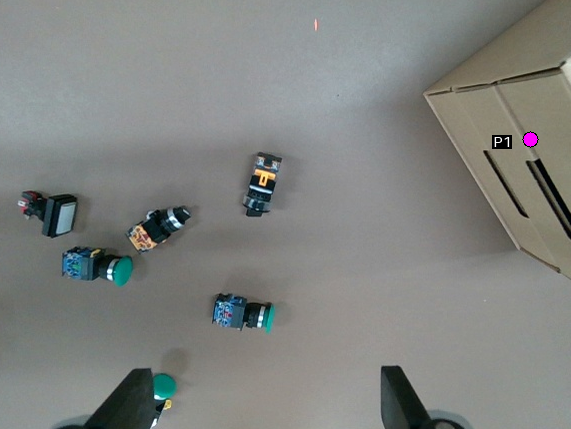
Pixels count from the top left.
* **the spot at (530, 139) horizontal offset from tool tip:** 7.7 in to the right.
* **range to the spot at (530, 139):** 11.7 in.
